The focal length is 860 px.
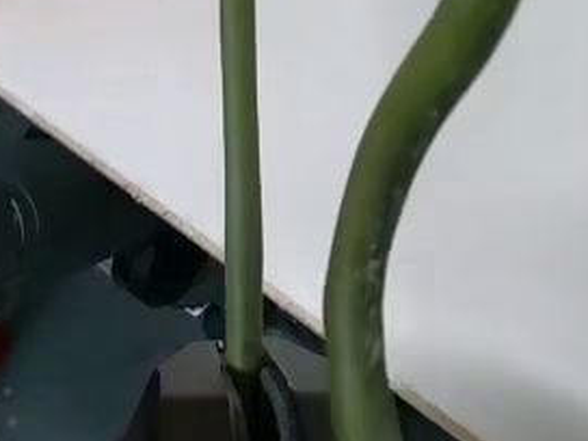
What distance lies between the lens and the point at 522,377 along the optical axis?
13.8 cm

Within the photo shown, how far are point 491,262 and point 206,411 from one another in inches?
3.13

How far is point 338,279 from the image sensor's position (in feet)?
0.198

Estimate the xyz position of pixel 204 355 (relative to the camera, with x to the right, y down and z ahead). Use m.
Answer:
(-0.009, 0.014, 0.084)

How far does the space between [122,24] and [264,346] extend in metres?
0.111

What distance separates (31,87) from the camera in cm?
18.6

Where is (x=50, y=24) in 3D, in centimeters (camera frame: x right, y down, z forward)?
(-5.4, -4.4, 18.7)

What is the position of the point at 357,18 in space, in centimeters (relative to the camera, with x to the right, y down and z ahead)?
(1.1, -3.6, 15.8)

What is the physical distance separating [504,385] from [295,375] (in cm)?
6.7

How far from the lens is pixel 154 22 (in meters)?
0.176

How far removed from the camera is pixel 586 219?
5.43 inches

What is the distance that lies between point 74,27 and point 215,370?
4.90 inches

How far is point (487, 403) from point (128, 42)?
100 millimetres

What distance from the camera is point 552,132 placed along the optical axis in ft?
0.465

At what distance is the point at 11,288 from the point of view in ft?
1.549

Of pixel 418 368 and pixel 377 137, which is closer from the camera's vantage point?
pixel 377 137

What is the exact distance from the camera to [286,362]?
0.274ft

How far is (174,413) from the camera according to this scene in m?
0.072

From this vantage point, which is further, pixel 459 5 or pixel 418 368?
pixel 418 368
